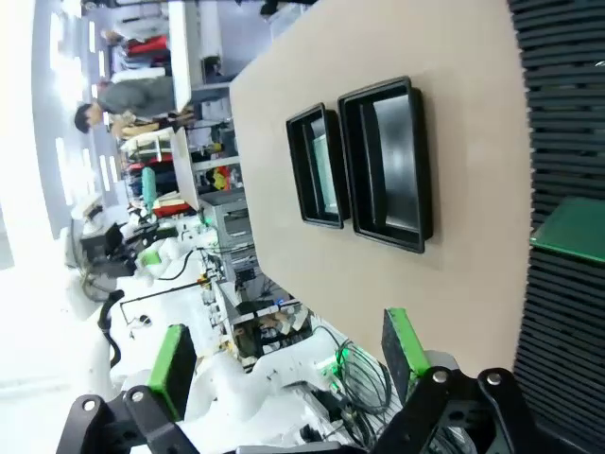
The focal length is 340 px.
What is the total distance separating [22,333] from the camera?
3.146m

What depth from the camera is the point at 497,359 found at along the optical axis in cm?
31.2

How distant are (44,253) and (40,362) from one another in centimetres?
145.6

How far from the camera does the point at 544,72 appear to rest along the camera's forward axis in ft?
0.615

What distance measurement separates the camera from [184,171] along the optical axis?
97.65 inches

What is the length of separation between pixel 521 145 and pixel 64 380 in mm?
4999

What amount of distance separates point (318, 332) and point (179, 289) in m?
1.960

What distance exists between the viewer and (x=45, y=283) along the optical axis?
330.3cm

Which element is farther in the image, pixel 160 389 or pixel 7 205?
pixel 7 205

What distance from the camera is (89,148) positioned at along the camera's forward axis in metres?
5.563

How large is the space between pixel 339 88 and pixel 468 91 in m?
0.230

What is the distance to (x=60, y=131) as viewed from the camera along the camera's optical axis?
404.6 cm

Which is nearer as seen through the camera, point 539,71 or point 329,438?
point 539,71

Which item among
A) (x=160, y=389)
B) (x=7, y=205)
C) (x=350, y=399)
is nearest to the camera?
(x=160, y=389)

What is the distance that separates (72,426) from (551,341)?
325mm

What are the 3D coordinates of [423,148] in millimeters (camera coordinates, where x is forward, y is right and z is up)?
(341, 128, 90)

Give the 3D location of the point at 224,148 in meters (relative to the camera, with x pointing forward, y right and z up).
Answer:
(3.091, -0.742, 0.797)

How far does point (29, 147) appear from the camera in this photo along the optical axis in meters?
3.018

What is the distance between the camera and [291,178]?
2.302 ft

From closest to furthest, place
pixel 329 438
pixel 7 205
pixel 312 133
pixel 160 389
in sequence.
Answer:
pixel 160 389 → pixel 312 133 → pixel 329 438 → pixel 7 205

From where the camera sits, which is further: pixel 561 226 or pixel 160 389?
pixel 561 226

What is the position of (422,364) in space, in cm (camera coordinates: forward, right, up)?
(9.9, 3.8, -4.2)

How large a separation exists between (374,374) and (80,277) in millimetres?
738
